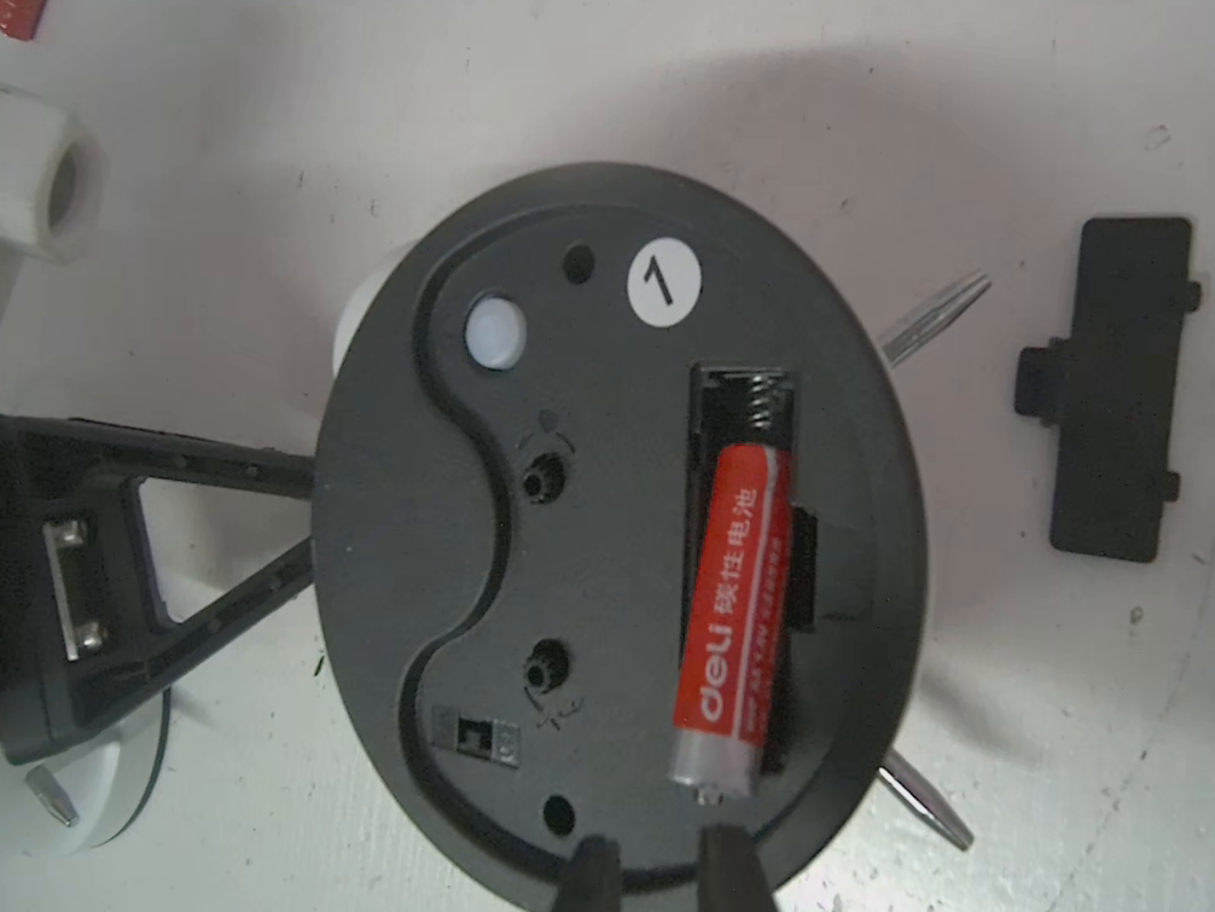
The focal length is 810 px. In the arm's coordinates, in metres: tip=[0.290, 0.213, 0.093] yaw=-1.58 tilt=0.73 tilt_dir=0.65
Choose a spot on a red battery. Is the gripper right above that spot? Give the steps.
Red battery: pixel (731, 614)
Spot straight below the gripper: (682, 808)
Gap right in the image ~ 0.007 m
Gap up in the image ~ 0.025 m
Image right, in the arm's axes = (cos(yaw), sin(yaw)) = (cos(-1.58), sin(-1.58)) = (-0.009, -1.000)
Image up, in the arm's axes = (-sin(yaw), cos(yaw)) = (1.000, -0.009)
Move = gap right * image right + gap up * image up = 0.007 * (-0.009, -1.000) + 0.025 * (1.000, -0.009) = (0.025, -0.007) m
Target = tip + move = (0.290, 0.213) + (0.025, -0.007) = (0.315, 0.206) m
Distance to move = sqrt(0.025**2 + (-0.007)**2) = 0.026 m
Lined up (within 0.02 m)? 0.026 >= 0.02, so no
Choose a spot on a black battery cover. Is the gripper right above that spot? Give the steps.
Black battery cover: pixel (1120, 387)
Spot straight below the gripper: (682, 808)
Gap right in the image ~ 0.058 m
Gap up in the image ~ 0.060 m
Image right, in the arm's axes = (cos(yaw), sin(yaw)) = (cos(-1.58), sin(-1.58)) = (-0.009, -1.000)
Image up, in the arm's axes = (-sin(yaw), cos(yaw)) = (1.000, -0.009)
Move = gap right * image right + gap up * image up = 0.058 * (-0.009, -1.000) + 0.060 * (1.000, -0.009) = (0.059, -0.059) m
Target = tip + move = (0.290, 0.213) + (0.059, -0.059) = (0.349, 0.154) m
Distance to move = sqrt(0.059**2 + (-0.059)**2) = 0.083 m
Lined up (within 0.02 m)? 0.083 >= 0.02, so no
